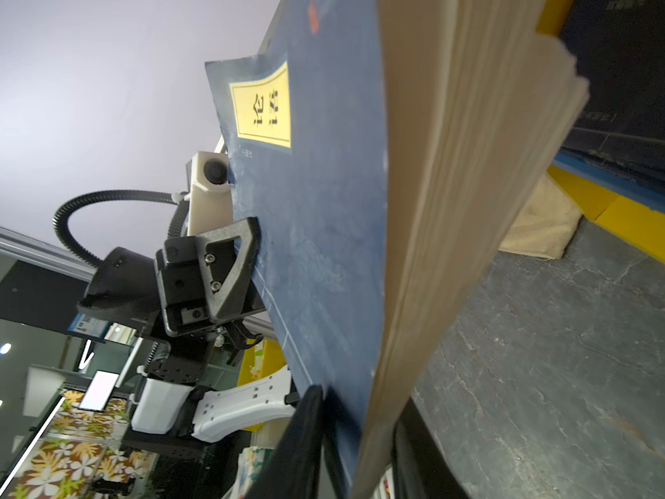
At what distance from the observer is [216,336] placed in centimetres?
30.1

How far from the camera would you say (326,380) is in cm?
9.6

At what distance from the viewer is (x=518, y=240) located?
13.66 inches

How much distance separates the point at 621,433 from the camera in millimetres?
215

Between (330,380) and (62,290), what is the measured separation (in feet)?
3.03

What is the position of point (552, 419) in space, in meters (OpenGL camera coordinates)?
(0.213, -0.154, -0.258)

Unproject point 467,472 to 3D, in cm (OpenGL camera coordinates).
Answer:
(15.2, -23.3, -30.9)

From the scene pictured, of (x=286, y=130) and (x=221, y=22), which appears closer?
(x=286, y=130)

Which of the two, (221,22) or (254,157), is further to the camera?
(221,22)

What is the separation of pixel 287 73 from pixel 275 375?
1.438 feet

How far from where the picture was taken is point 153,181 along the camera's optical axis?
588mm

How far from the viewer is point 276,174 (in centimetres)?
13.2

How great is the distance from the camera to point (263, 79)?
12.2 centimetres

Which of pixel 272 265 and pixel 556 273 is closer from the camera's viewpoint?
pixel 272 265

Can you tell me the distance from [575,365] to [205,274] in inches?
13.60

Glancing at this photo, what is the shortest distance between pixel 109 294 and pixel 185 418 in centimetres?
26.8

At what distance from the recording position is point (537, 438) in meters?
0.26
